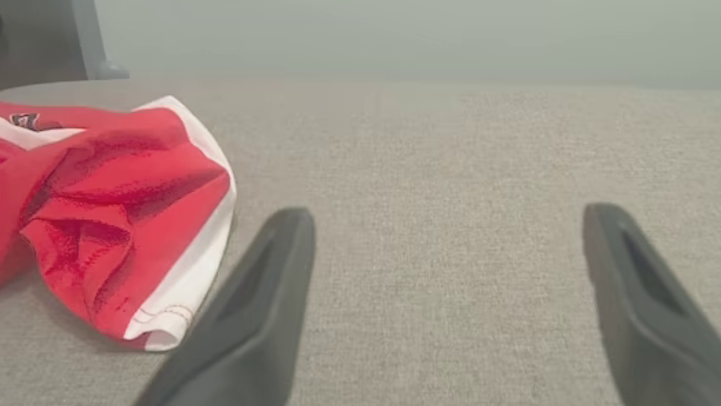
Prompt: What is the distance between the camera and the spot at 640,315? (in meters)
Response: The spot at 640,315 sits about 0.078 meters away.

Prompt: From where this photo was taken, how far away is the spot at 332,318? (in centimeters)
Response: 30.3 centimeters from the camera.

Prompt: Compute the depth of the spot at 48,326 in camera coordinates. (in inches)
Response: Close to 12.3 inches.

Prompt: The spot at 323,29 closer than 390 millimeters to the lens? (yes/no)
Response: no

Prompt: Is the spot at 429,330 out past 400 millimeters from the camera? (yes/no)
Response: no

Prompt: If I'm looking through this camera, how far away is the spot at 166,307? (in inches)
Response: 11.9 inches from the camera.

